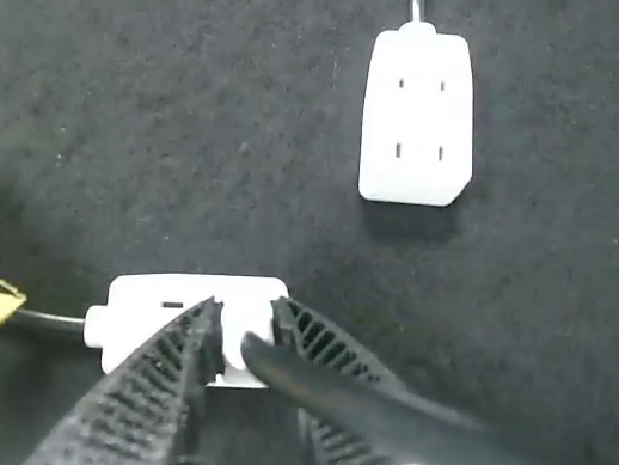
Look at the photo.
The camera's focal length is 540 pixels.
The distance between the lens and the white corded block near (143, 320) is 13.9 cm.
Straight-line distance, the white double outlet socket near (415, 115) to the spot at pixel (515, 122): 4.0 cm.
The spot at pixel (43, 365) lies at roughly 16.0 cm from the camera.
